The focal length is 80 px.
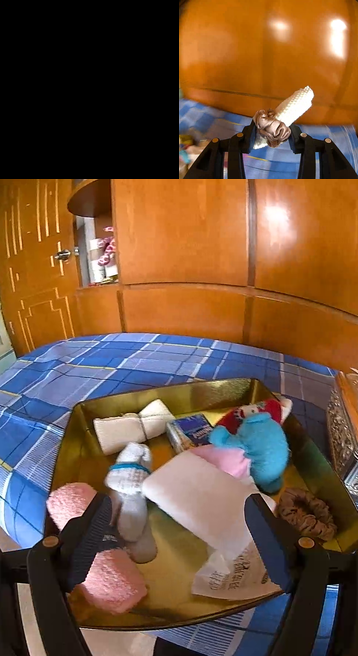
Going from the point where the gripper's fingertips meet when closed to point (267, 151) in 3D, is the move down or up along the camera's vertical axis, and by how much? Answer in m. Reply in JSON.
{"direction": "down", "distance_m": 0.216}

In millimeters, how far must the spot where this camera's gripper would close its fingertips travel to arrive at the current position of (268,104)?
304

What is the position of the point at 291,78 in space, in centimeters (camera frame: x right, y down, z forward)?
(9.6, -4.5, 34.1)

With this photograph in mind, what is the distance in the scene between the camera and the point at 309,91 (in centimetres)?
10.0

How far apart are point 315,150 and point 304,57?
1.023 ft

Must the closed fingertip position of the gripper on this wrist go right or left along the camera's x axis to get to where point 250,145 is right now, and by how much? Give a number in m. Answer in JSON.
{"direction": "left", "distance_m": 0.023}

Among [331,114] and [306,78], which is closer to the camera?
[306,78]

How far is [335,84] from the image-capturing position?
306 millimetres

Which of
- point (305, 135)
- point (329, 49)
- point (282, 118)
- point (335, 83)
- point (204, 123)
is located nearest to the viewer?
point (305, 135)

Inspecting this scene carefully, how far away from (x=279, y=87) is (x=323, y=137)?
0.370m

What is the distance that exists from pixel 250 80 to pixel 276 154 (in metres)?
0.348

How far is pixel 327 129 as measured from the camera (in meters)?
0.384

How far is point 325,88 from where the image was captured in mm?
328

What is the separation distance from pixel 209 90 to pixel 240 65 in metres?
0.314

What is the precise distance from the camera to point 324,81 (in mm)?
314

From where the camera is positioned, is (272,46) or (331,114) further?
(331,114)

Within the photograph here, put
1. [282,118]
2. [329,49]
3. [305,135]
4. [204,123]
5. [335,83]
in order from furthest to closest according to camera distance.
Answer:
[204,123] > [335,83] > [329,49] > [282,118] > [305,135]

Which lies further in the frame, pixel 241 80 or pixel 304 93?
pixel 241 80

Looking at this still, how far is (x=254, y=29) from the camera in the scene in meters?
0.264

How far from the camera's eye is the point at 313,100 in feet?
1.220

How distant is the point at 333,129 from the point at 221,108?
77.2 cm

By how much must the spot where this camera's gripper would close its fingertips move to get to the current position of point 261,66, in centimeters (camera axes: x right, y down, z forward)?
(-3.3, -13.9, 21.3)

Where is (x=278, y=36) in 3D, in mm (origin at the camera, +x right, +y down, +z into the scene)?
(35, -195, 269)

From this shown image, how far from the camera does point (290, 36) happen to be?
0.259 m

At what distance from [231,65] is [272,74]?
0.641 ft

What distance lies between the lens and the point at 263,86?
1.261 ft

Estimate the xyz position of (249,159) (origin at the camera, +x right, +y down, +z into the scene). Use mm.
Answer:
(-81, 275, 249)
